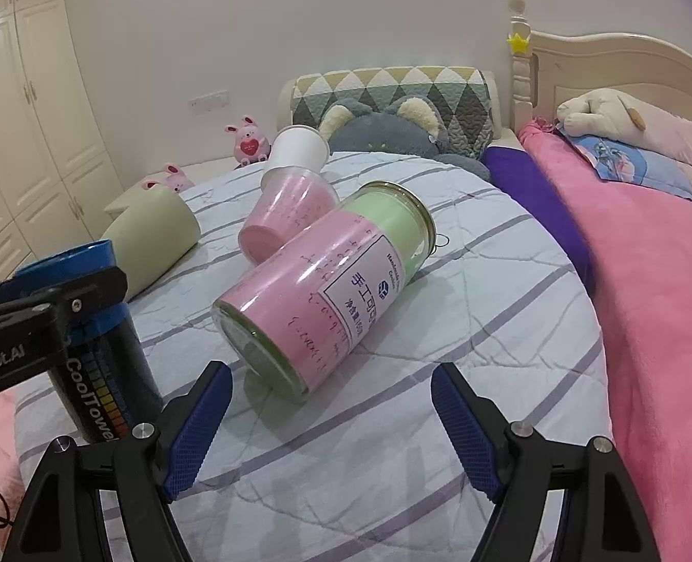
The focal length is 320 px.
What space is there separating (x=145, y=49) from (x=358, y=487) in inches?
69.45

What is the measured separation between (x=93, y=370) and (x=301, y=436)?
0.338 feet

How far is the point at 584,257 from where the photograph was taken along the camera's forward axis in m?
0.427

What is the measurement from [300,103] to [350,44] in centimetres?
30.3

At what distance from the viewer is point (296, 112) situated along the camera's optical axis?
949 millimetres

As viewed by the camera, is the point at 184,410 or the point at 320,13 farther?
the point at 320,13

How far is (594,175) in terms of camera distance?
596 millimetres

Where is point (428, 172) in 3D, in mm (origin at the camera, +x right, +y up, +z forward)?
(95, 123, 338)

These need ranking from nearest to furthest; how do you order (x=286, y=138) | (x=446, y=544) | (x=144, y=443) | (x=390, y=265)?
1. (x=144, y=443)
2. (x=446, y=544)
3. (x=390, y=265)
4. (x=286, y=138)

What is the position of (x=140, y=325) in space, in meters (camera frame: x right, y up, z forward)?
(-0.165, -0.036, 0.216)

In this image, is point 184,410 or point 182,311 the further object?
point 182,311

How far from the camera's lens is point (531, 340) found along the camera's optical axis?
160 mm

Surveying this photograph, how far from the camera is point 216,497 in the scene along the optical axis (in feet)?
0.383

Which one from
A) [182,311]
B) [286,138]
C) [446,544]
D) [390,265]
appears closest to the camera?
[446,544]

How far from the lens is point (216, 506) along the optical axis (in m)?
0.113

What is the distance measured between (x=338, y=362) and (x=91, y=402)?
0.122 m

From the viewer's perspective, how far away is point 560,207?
0.521 metres

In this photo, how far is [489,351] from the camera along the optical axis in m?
0.160

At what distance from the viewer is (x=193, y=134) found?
1.301 meters

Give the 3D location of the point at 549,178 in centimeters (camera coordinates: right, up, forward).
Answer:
(50.8, 25.4, 64.1)

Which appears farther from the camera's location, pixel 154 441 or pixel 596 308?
pixel 596 308

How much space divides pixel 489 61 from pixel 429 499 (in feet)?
3.894

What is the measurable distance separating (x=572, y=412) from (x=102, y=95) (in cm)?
216.0
